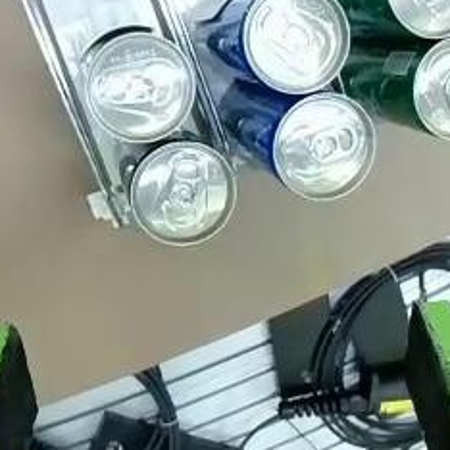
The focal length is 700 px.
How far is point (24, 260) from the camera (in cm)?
45.6
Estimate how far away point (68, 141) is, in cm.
44.9
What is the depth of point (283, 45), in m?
0.311
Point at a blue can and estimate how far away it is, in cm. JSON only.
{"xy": [312, 139], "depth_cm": 31.9}
